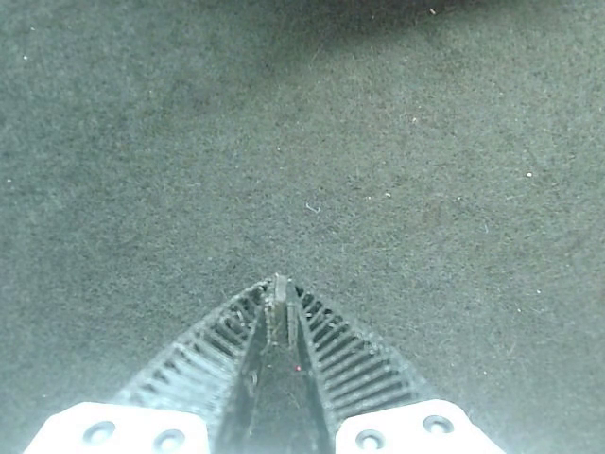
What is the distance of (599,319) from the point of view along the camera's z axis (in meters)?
0.142

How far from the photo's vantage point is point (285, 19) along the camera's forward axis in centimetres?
15.7
